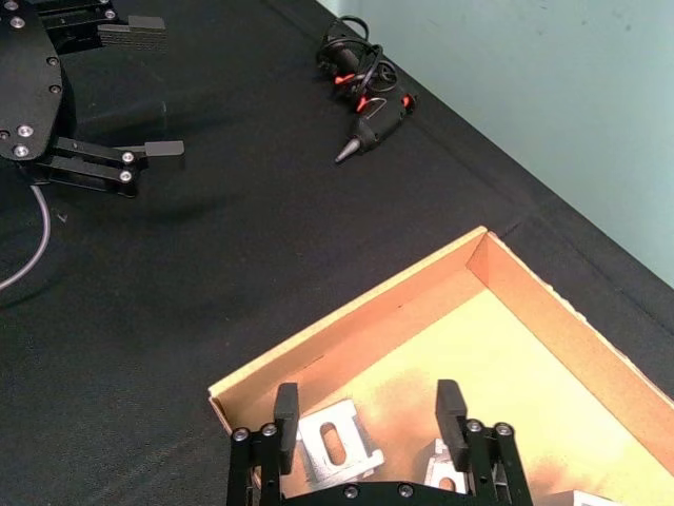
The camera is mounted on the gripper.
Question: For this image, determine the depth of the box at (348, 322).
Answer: The box at (348, 322) sits about 238 mm away.

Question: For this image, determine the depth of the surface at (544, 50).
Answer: The surface at (544, 50) sits about 591 mm away.

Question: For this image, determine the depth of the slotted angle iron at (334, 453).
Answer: The slotted angle iron at (334, 453) sits about 222 mm away.

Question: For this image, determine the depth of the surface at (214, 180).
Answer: The surface at (214, 180) sits about 325 mm away.

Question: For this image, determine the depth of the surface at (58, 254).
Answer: The surface at (58, 254) sits about 270 mm away.

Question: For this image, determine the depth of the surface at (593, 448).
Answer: The surface at (593, 448) sits about 241 mm away.

